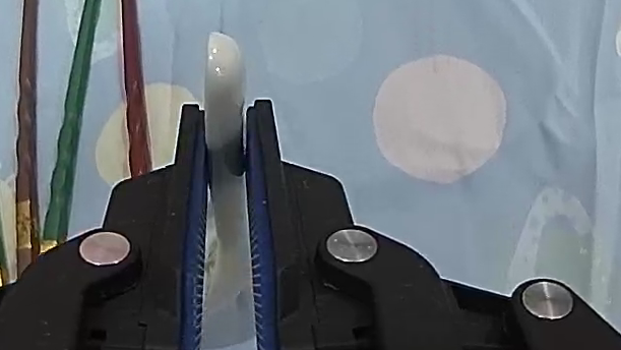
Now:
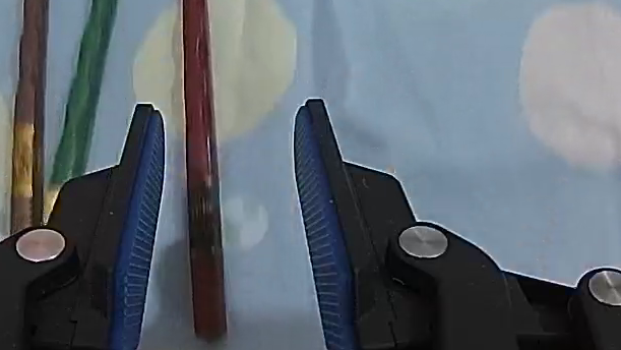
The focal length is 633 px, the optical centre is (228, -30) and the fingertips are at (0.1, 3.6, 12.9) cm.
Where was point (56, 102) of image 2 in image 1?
[44, 183]
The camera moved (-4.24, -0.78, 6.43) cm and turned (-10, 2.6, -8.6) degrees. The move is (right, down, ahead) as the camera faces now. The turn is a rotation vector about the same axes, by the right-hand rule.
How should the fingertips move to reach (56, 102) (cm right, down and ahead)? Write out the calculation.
Same point in image 1: (44, 183)
Lens distortion: too large to triangulate
Depth ≈ 17.5 cm
Right of the camera ≈ -5.0 cm
Down from the camera ≈ 3.8 cm
From the fingertips = (right, down, depth) - fingertips = (-5.0, 3.8, 17.5) - (0.1, 3.6, 12.9) = (-5.1, 0.2, 4.6) cm
Between the fingers? no
